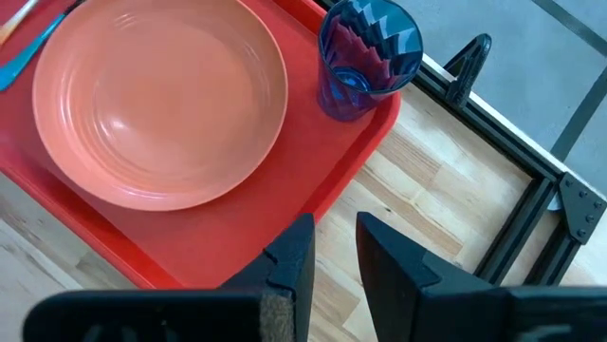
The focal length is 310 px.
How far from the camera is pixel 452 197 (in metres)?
0.365

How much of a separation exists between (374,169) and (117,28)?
0.329 metres

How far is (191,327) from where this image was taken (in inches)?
1.37

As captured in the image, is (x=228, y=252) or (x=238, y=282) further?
(x=228, y=252)

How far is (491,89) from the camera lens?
135.6cm

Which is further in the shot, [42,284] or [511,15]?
[511,15]

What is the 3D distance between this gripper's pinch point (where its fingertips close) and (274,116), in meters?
0.236

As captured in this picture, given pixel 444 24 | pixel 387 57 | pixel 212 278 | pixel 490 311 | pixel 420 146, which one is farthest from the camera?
pixel 444 24

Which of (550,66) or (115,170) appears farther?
(550,66)

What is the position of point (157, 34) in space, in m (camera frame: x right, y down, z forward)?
(-0.174, -0.158, 0.351)

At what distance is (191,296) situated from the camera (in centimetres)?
3.4

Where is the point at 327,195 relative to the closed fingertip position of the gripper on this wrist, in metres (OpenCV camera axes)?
(0.009, 0.006, 0.218)

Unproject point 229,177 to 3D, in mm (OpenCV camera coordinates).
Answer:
(-82, 5, 317)

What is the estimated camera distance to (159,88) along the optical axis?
0.345 m

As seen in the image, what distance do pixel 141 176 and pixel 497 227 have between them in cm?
40.8

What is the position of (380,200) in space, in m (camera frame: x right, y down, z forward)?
(0.083, 0.033, 0.355)

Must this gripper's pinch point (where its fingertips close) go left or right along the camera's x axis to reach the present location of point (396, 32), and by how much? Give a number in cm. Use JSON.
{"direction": "right", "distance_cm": 6.8}

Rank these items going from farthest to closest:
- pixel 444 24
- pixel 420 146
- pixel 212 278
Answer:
pixel 444 24, pixel 420 146, pixel 212 278

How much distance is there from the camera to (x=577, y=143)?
4.447 feet

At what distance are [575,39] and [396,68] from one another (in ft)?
5.673

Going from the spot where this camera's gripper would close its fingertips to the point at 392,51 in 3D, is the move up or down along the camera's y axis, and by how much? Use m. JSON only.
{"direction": "up", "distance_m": 0.131}

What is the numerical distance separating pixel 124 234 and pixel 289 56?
0.888 feet

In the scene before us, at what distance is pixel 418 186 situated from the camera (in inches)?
14.27

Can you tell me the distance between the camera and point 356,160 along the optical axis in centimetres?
33.6

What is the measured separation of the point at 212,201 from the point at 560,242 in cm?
39.7

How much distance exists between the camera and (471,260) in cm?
35.5

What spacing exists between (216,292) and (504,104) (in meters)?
1.610
